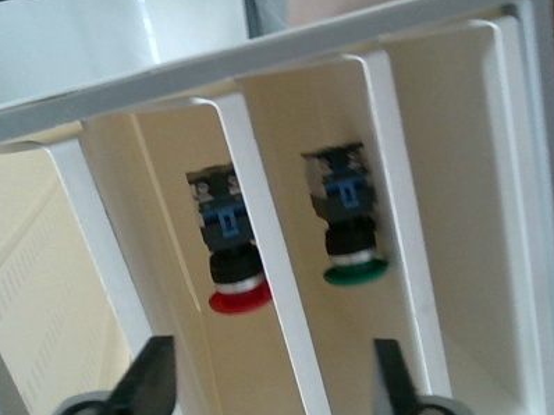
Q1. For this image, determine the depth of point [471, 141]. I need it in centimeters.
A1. 30.6 cm.

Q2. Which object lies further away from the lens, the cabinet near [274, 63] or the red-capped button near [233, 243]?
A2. The red-capped button.

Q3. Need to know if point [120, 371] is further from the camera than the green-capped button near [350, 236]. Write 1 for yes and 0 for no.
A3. 1

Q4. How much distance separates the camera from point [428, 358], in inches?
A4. 11.1 in.

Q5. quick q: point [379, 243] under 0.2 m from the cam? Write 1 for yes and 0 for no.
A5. 0

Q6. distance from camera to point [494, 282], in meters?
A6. 0.330 m.

